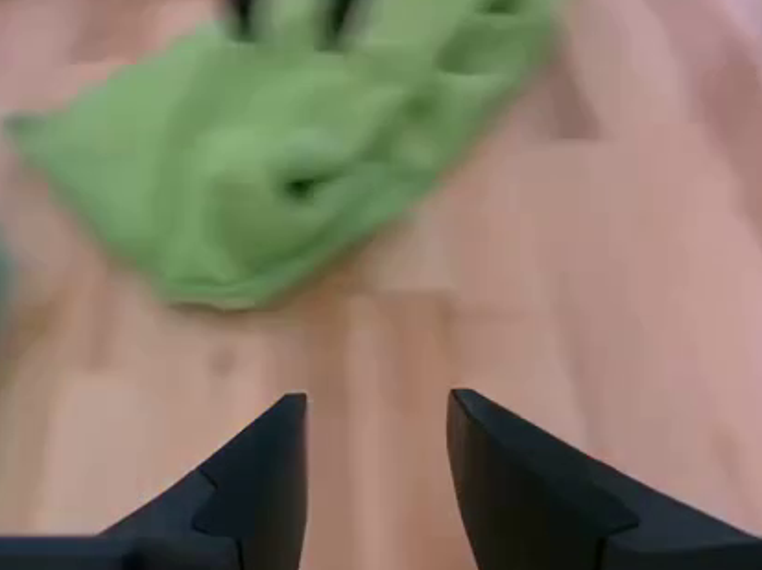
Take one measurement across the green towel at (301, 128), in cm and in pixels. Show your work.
Actual size ≈ 27.7 cm
Edges: (94, 230), (550, 7)
Apparent size = √((550 - 94)² + (230 - 7)²) = 508 px
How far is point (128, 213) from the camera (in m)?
0.305
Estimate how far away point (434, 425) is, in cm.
23.5
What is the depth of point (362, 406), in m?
0.242
